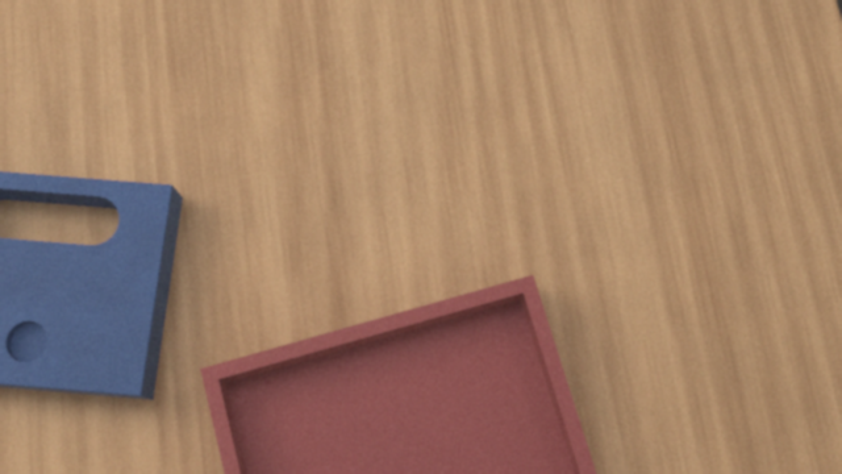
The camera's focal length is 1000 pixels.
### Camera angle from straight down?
14°

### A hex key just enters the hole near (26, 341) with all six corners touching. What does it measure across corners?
2.2 centimetres

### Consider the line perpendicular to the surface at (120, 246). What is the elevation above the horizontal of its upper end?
90°

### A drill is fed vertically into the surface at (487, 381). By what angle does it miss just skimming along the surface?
90°

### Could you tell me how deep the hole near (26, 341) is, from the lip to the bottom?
0.7 centimetres

